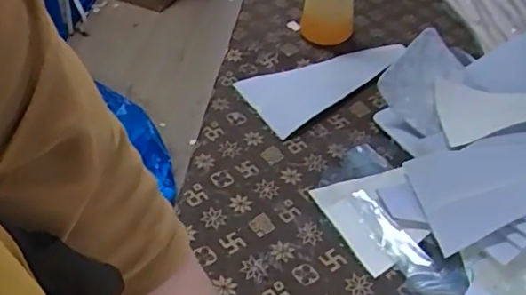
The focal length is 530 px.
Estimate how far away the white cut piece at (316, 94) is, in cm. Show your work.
Edge pixels: (237, 90), (406, 48)
Actual span ≈ 21.6 cm
Span in pixels = √((406 - 237)² + (90 - 48)²) = 174 px
Distance = focal length · actual span / span in pixels = 530 · 21.6 / 174 = 65.8 cm
